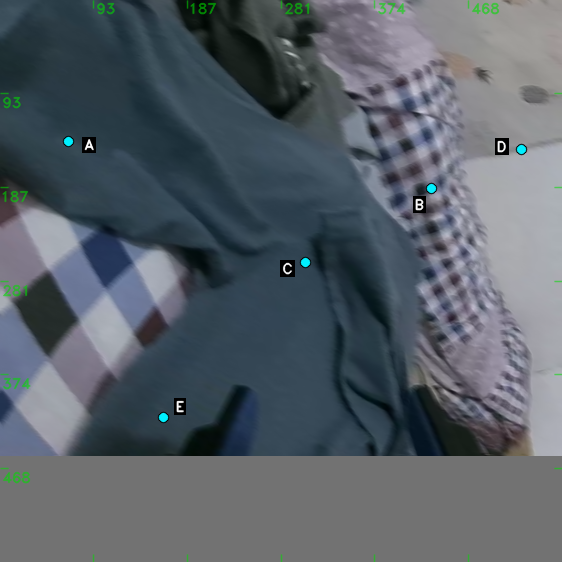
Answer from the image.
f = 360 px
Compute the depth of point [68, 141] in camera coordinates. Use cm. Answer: 13.9 cm.
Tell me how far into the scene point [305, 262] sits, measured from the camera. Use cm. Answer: 25.6 cm.
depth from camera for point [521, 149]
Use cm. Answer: 99.5 cm.
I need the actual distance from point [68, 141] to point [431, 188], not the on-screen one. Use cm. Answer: 64.7 cm.
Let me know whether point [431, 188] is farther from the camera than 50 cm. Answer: Yes.
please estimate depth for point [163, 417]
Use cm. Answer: 13.0 cm.
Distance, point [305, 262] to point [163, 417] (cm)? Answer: 15.2 cm.
